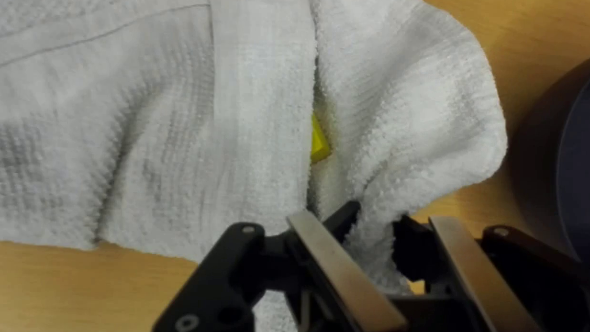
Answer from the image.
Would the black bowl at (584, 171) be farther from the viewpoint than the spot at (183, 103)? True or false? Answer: True.
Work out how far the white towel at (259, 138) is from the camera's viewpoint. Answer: Its depth is about 19.4 centimeters.
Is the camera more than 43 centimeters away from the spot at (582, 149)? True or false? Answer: False.
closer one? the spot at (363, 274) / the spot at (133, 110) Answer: Looks like the spot at (363, 274).
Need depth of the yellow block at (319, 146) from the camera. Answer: Roughly 19.4 centimeters.
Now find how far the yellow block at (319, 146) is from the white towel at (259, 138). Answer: About 3.4 centimeters.
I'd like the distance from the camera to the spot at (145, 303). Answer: Depth: 22.8 centimeters.
